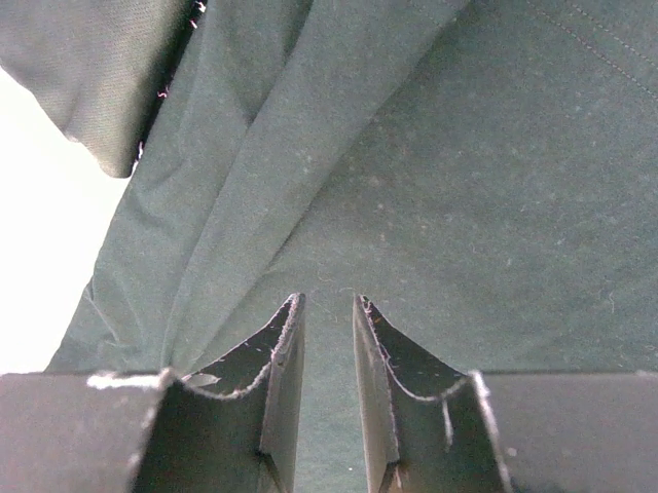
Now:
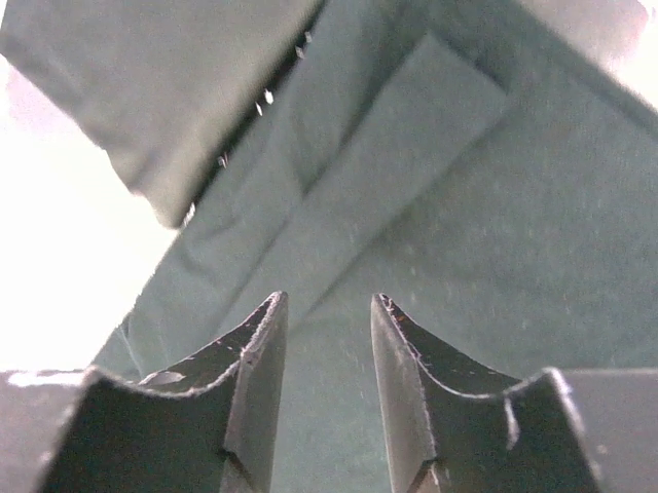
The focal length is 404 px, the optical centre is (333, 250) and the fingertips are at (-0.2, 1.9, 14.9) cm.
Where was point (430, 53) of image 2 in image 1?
out of view
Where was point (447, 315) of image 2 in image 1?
[422, 255]
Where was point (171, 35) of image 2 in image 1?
out of view
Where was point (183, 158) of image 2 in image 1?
[113, 90]
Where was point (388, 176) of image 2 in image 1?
[340, 89]
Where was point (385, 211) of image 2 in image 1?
[341, 134]
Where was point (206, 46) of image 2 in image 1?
out of view
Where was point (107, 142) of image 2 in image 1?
[29, 77]
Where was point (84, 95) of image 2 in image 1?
out of view
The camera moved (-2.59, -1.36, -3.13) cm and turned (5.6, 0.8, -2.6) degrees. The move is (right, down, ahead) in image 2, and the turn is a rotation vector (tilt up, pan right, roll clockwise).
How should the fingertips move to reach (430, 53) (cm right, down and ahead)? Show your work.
Same point in image 1: out of view, so can't triangulate
Depth: about 19.8 cm
Right of the camera: about 4.8 cm
Down from the camera: about -9.8 cm
From the fingertips = (right, down, depth) - fingertips = (4.8, -9.8, 19.8) - (-0.2, 1.9, 14.9) = (5.0, -11.7, 4.9) cm
Would closing now pinch that exact spot? no
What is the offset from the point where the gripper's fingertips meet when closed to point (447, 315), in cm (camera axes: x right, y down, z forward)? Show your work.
Same point in image 1: (422, 255)
Lens distortion: small
Corrected for the turn = (422, 255) rotated by (-5.6, -0.8, 2.6) degrees = (415, 299)
Shift in x = 415 - 447 = -32 px
Pixels from centre = 415 - 333 = 82 px
Depth = (focal length * move right - pixels from centre * move ahead) / shift = (404 * (-2.59) - 82 * (-3.13)) / (-32) = (-1046.36 - (-256.66)) / (-32) = -789.7 / (-32) = 24.7 cm
Right of the camera = (x - centre x) * depth / focal length = (447 - 333) * 24.7 / 404 = 7.0 cm
Down from the camera = (y - centre y) * depth / focal length = (315 - 250) * 24.7 / 404 = 4.0 cm
From the fingertips = (right, down, depth) - fingertips = (7.0, 4.0, 24.7) - (-0.2, 1.9, 14.9) = (7.2, 2.1, 9.8) cm
Would closing now pinch that exact spot? no
